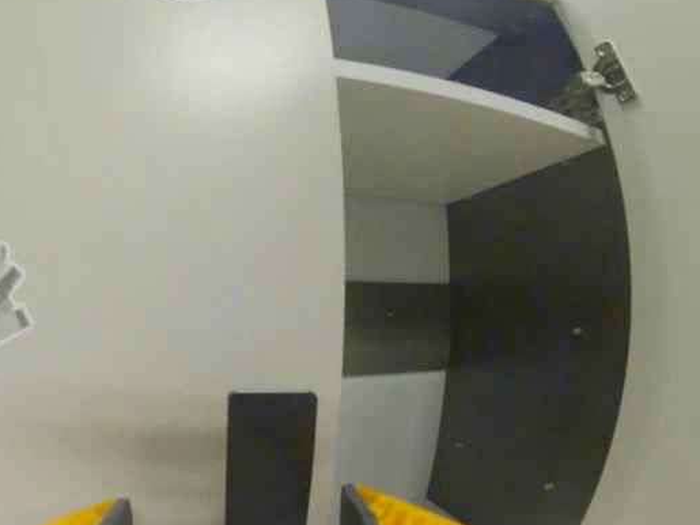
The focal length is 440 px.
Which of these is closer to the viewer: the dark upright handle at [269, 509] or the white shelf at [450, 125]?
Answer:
the dark upright handle
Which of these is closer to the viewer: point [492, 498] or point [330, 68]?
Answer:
point [330, 68]
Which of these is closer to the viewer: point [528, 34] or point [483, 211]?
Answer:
point [528, 34]
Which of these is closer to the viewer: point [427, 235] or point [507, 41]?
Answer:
point [507, 41]
